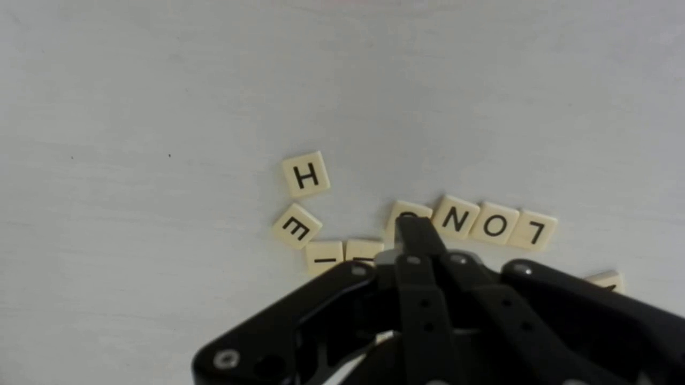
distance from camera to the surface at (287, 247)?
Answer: 0.199 m
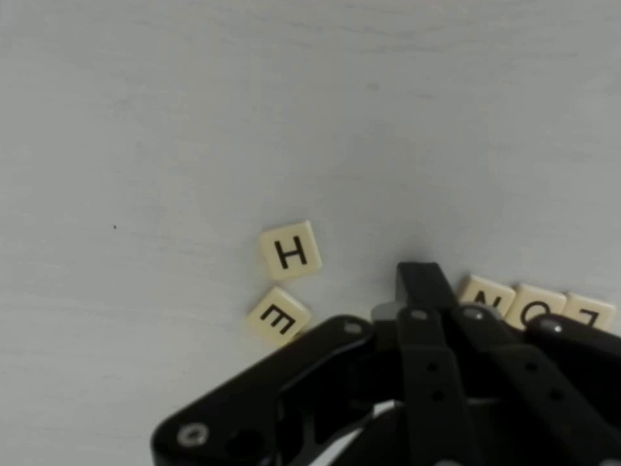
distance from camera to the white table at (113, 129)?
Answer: 0.160 m
